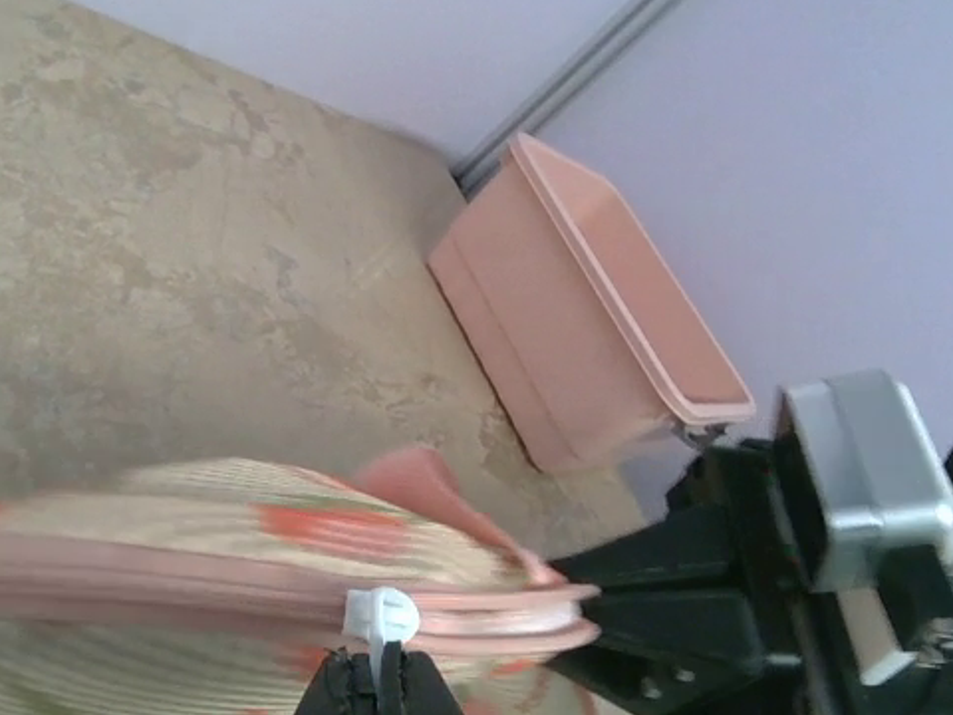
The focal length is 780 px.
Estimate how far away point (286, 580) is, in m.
0.121
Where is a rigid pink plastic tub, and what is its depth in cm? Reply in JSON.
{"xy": [598, 356], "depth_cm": 61.6}
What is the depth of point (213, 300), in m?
0.506
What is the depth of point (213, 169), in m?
0.588
